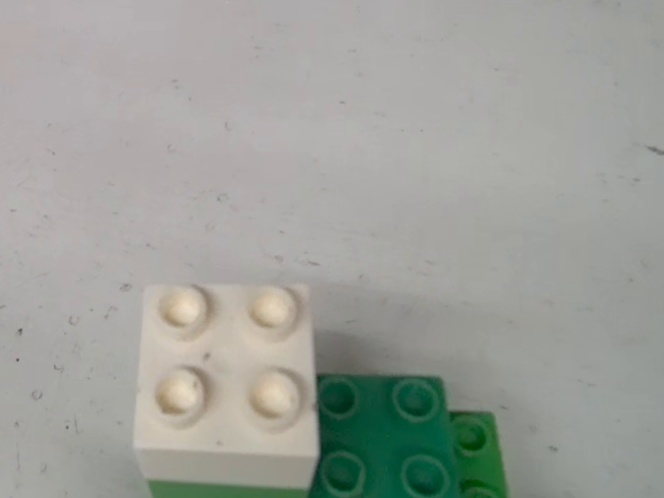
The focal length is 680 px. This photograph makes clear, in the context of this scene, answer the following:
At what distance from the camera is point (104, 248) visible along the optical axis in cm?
24.7

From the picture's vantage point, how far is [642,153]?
0.291 metres

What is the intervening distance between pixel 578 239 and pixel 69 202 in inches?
6.98

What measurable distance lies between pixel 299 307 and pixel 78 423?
116mm

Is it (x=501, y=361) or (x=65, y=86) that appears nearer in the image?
(x=501, y=361)

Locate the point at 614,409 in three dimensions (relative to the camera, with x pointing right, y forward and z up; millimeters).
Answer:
(77, 237, -45)

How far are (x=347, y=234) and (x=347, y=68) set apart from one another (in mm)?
77

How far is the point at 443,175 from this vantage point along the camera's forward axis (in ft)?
0.915

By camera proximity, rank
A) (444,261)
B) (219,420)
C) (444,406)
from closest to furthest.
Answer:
(219,420), (444,406), (444,261)

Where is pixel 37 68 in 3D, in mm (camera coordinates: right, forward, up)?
(-131, 294, 78)

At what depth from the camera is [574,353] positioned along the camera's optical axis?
24.6 cm

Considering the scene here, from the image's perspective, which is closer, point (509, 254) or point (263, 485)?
point (263, 485)

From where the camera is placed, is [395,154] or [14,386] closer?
[14,386]

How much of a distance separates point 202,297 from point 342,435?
0.049 metres

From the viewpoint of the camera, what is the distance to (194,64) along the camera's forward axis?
0.301 m

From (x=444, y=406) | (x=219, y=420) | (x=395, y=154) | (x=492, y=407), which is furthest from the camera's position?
(x=395, y=154)

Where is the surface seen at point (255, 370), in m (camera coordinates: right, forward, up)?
(-0.014, 0.124, -0.020)

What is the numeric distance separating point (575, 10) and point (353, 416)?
22.4cm

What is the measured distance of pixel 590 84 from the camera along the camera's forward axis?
1.008 ft

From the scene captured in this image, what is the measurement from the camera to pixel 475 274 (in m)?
0.257

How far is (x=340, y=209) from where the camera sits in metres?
0.267

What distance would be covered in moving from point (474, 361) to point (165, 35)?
18.2cm

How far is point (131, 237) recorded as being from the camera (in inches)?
9.89
